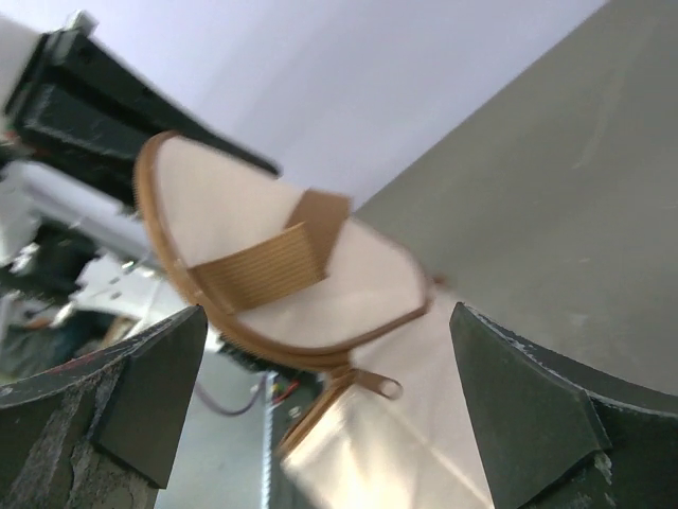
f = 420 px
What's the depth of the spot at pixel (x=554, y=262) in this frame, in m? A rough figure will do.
About 0.43m

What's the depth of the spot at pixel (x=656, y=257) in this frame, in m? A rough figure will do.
About 0.36m

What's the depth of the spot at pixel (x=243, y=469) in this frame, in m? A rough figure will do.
About 0.65m

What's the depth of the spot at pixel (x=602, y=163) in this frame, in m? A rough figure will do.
About 0.45m

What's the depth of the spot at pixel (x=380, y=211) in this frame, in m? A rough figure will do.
About 0.71m

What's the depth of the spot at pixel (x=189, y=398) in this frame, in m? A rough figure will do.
About 0.13m

